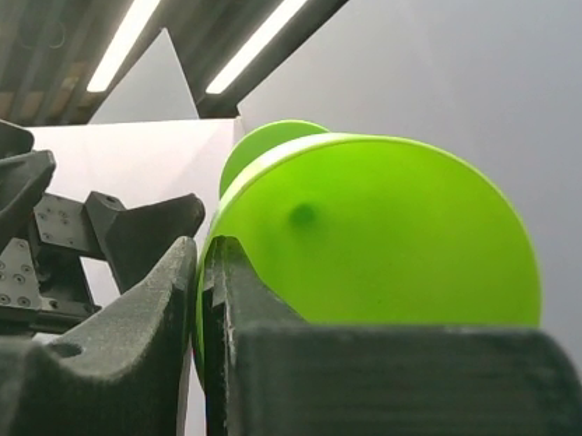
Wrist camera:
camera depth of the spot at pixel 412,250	16.5 centimetres
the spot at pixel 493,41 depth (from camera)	65.4 centimetres
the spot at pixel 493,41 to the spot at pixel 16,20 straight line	233.2 centimetres
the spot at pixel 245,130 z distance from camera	102.0 centimetres
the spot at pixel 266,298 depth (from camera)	9.8 centimetres
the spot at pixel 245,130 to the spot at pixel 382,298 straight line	87.7 centimetres
